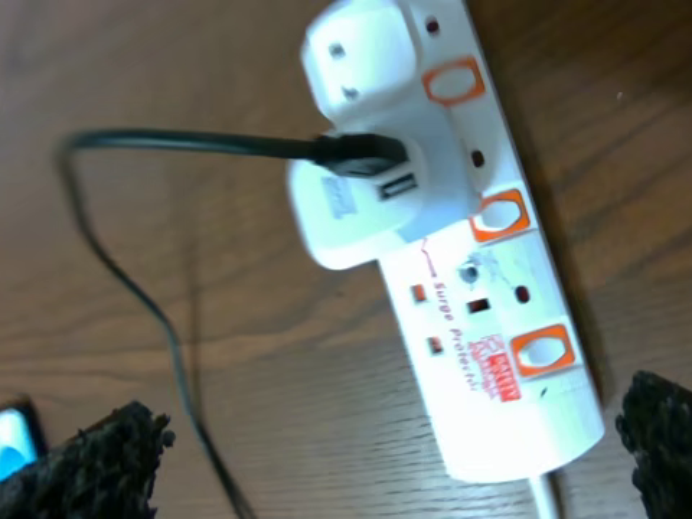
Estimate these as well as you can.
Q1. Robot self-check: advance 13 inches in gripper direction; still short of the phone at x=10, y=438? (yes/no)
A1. No.

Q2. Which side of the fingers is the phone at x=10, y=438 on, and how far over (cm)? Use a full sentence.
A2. The lateral move that lines the hand up with the phone at x=10, y=438 is 29 centimetres left.

